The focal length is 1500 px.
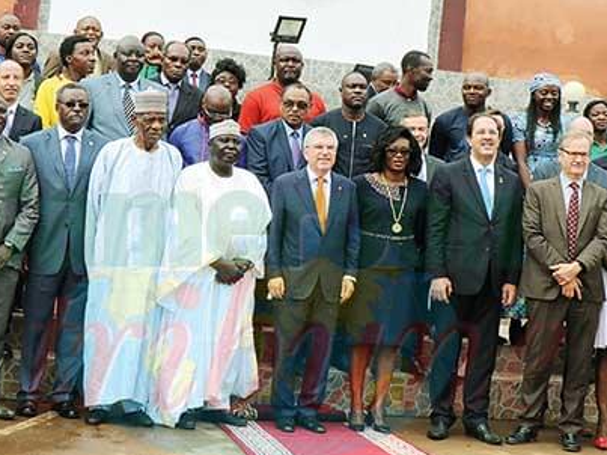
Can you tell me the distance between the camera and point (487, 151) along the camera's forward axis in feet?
28.5

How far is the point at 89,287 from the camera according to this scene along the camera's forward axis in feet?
27.3

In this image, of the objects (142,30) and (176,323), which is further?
(142,30)

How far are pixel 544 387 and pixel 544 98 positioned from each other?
1.94 meters

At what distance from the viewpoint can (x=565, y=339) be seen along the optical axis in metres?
8.90

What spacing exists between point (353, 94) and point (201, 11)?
6049mm

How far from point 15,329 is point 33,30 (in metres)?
5.94

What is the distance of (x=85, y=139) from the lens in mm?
8497

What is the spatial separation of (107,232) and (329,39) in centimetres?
717

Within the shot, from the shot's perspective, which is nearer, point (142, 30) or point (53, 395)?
point (53, 395)

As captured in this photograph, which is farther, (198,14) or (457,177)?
(198,14)

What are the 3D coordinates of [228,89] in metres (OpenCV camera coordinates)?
(-0.47, -0.86, 9.30)

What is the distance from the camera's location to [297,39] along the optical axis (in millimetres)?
13173

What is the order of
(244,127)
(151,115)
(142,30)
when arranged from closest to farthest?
(151,115) < (244,127) < (142,30)

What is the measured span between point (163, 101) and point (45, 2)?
661 centimetres

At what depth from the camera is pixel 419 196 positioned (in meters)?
8.72

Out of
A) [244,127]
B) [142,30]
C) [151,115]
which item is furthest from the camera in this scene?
[142,30]

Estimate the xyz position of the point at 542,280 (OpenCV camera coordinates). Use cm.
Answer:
(136, 30, 856)

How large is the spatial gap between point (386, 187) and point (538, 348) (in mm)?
1275

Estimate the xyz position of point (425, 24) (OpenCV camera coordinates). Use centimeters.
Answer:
(125, -208, 1538)

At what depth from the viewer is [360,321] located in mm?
8671

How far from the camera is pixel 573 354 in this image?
8739mm

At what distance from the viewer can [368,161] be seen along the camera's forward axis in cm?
911
